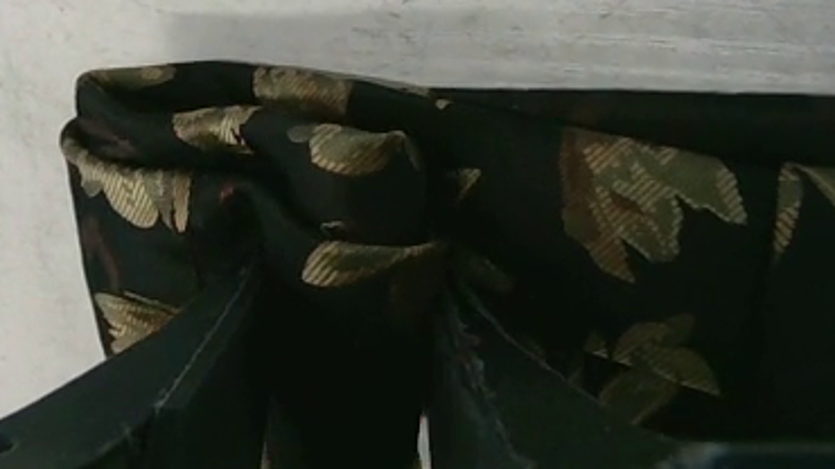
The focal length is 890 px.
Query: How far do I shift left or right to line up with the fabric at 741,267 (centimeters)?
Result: right by 5.2
